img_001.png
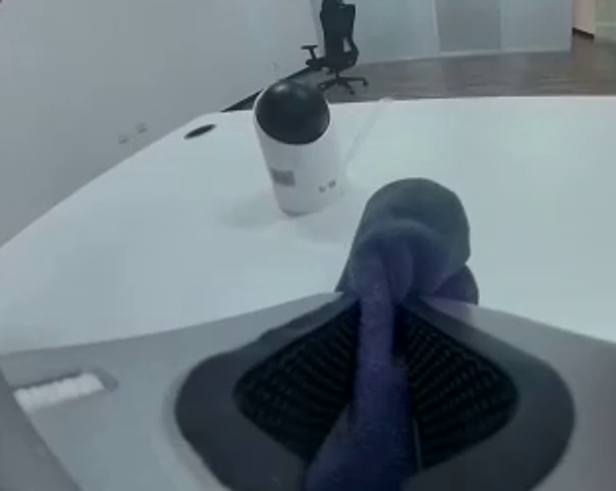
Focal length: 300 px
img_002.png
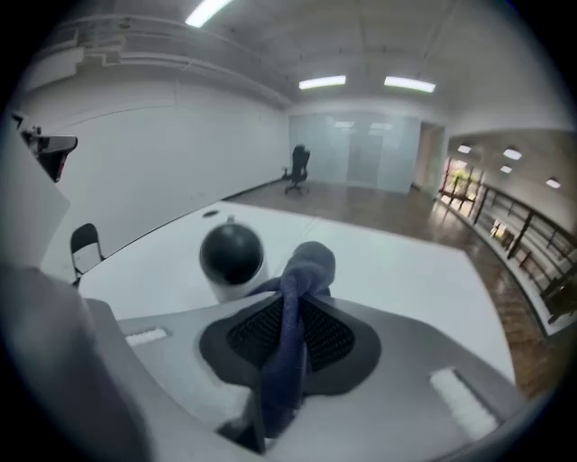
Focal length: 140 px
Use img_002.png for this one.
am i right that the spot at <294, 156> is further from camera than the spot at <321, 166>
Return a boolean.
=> false
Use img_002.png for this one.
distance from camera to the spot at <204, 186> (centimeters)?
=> Approximately 236.0 cm.
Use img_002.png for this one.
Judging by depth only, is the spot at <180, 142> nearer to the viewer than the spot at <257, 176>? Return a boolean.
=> true
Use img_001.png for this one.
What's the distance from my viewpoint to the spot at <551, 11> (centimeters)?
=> Around 221.4 cm.
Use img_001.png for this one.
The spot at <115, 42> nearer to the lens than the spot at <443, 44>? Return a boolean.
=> true
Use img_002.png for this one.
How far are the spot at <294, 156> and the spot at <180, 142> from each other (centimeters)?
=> Just about 219.2 cm.
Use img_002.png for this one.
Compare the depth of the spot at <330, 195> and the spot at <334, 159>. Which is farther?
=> That would be the spot at <334, 159>.
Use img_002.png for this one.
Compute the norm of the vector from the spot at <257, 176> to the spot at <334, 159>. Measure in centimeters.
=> The distance is about 235.5 cm.
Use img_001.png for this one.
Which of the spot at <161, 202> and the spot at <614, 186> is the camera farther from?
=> The spot at <161, 202> is more distant.
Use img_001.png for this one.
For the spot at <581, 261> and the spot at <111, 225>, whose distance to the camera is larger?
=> Farther: the spot at <111, 225>
